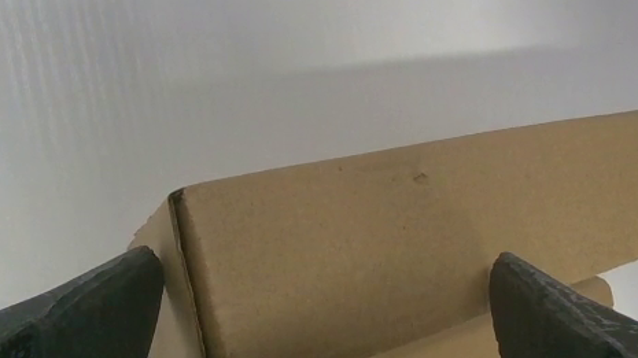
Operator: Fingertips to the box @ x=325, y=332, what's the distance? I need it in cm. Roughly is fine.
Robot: 2
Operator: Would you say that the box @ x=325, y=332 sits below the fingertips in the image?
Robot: yes
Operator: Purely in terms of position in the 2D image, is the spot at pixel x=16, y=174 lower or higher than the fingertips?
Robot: higher
